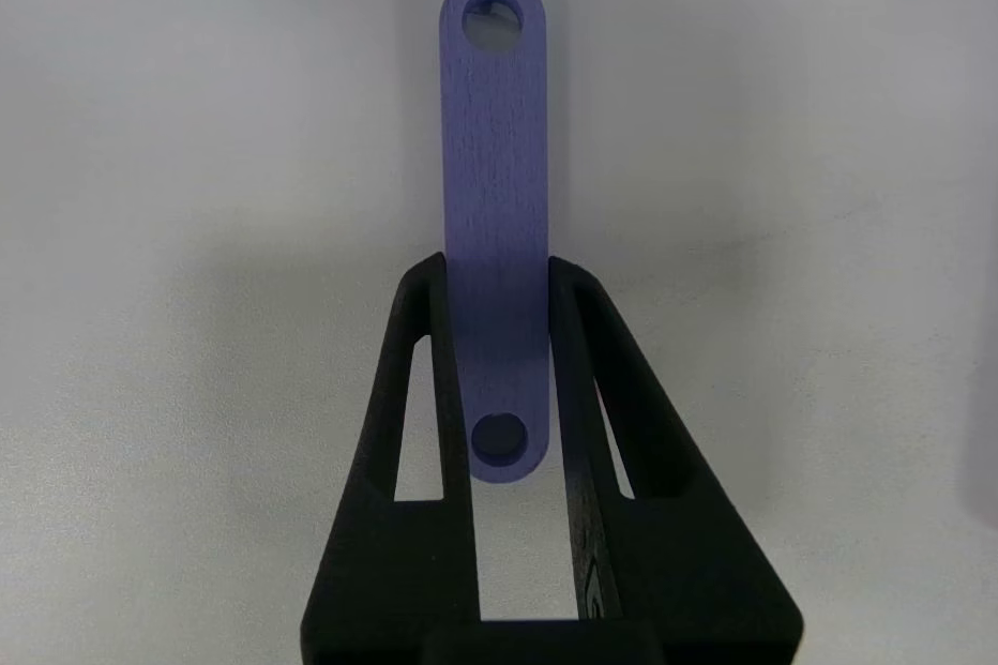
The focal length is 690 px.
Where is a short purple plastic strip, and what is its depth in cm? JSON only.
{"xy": [493, 78], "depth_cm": 10.6}
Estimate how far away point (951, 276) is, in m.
0.12
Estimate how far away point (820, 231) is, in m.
0.12
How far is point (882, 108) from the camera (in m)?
0.12
